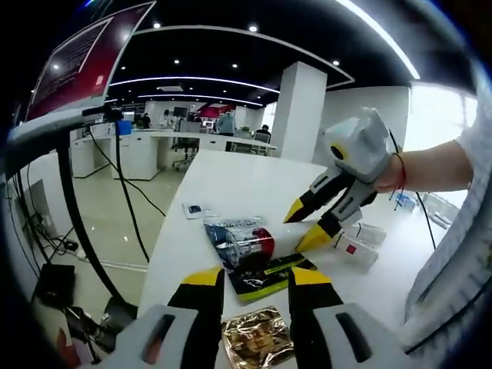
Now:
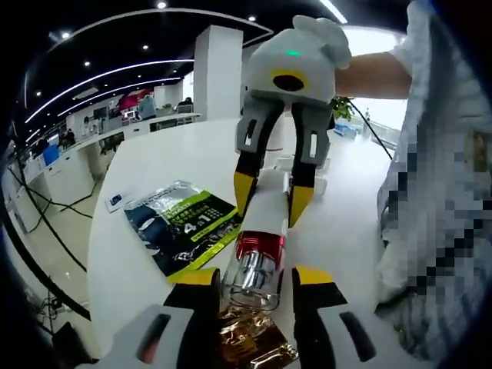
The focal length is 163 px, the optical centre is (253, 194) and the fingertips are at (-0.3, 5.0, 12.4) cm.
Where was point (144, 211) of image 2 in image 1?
[223, 232]
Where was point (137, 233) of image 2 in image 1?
[216, 249]
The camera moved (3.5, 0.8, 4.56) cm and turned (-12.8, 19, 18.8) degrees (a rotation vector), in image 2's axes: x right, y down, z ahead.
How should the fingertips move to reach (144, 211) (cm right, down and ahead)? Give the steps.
Same point in image 1: (223, 232)
Lens distortion: too large to triangulate
Depth by eye ≈ 18.1 cm
Right of the camera ≈ -14.6 cm
Down from the camera ≈ 2.3 cm
From the fingertips = (right, down, depth) - fingertips = (-14.6, 2.3, 18.1) - (-0.3, 5.0, 12.4) = (-14.3, -2.7, 5.7) cm
Between the fingers? no
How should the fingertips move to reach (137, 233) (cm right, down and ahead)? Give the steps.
Same point in image 1: (216, 249)
Lens distortion: too large to triangulate
Depth by eye ≈ 14.8 cm
Right of the camera ≈ -13.2 cm
Down from the camera ≈ 4.4 cm
From the fingertips = (right, down, depth) - fingertips = (-13.2, 4.4, 14.8) - (-0.3, 5.0, 12.4) = (-12.9, -0.6, 2.4) cm
Between the fingers? no
